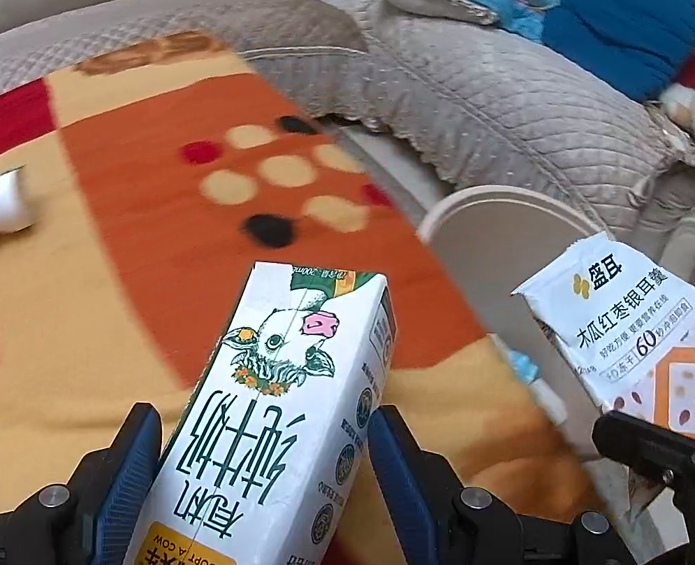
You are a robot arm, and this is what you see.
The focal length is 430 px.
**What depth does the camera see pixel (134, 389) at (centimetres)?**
About 17.0 cm.

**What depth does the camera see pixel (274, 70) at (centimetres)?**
About 100.6 cm.

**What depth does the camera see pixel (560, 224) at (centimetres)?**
About 41.5 cm.

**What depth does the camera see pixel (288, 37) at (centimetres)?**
About 96.1 cm.

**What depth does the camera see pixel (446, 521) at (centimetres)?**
About 7.4 cm.

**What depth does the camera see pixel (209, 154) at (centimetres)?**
About 28.2 cm.

